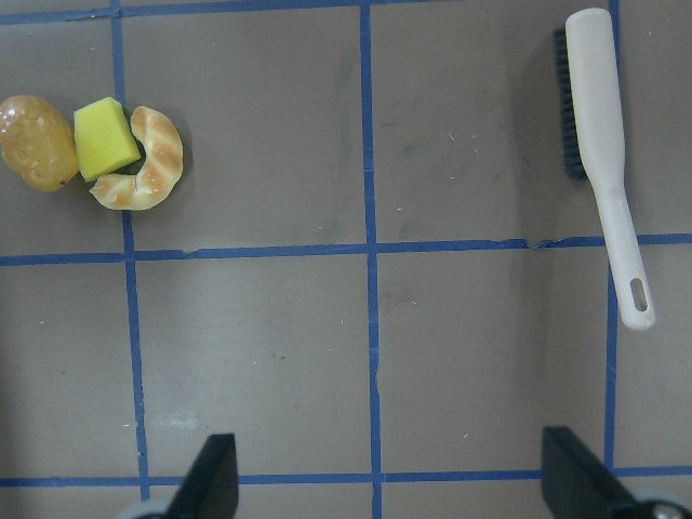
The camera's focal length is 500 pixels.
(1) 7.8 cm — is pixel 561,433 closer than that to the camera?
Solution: no
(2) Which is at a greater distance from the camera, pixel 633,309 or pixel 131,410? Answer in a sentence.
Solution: Out of pixel 633,309 and pixel 131,410, the one further from the camera is pixel 131,410.
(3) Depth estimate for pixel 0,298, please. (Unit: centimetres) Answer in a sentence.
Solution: Seen from the camera, pixel 0,298 lies at a depth of 51.4 cm.
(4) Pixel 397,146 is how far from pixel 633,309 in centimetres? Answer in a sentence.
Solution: A string stretched from pixel 633,309 to pixel 397,146 would measure 25.1 cm.
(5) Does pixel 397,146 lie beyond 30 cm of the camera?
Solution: yes
